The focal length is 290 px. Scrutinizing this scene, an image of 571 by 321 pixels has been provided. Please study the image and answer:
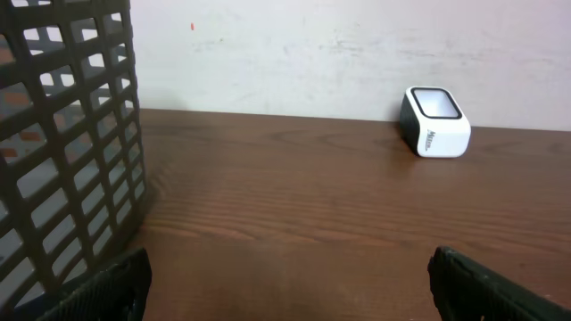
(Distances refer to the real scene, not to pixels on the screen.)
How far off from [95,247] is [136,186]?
82 millimetres

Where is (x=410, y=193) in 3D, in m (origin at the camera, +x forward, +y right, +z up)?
(0.406, 0.173, -0.045)

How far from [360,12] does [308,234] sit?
1.333ft

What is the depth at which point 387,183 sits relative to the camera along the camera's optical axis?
1.386 feet

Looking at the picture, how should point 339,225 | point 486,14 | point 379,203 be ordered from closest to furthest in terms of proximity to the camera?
1. point 339,225
2. point 379,203
3. point 486,14

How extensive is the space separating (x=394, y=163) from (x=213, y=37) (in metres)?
0.399

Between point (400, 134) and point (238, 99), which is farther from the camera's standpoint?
point (238, 99)

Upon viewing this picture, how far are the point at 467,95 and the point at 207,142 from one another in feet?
1.714

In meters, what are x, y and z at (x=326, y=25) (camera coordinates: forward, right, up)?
(0.526, 0.072, 0.247)

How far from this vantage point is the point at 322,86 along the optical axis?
1.917ft

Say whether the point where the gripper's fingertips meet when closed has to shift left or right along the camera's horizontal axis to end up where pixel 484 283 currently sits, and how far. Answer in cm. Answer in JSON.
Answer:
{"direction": "right", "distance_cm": 4.8}

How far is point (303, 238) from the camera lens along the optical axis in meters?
0.327

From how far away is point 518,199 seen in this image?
15.86 inches

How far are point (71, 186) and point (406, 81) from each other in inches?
22.31

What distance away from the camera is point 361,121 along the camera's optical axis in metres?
0.606

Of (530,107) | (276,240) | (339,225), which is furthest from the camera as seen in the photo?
(530,107)

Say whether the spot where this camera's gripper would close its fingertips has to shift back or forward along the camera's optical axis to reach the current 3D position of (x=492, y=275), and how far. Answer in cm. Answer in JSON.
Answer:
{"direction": "back", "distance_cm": 2.5}

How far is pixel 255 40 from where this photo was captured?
543 mm

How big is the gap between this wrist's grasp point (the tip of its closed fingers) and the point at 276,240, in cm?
23.5

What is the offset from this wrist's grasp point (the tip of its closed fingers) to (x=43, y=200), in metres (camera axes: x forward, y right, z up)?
(0.078, -0.147, 0.010)

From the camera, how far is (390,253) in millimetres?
314

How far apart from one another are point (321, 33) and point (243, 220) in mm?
378

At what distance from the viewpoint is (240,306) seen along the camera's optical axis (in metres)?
0.257

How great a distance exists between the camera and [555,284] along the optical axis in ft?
0.944

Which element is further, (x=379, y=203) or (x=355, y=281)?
(x=379, y=203)

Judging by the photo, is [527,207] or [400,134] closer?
[527,207]

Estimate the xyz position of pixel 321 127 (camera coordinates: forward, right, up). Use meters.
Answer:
(0.572, 0.067, 0.065)
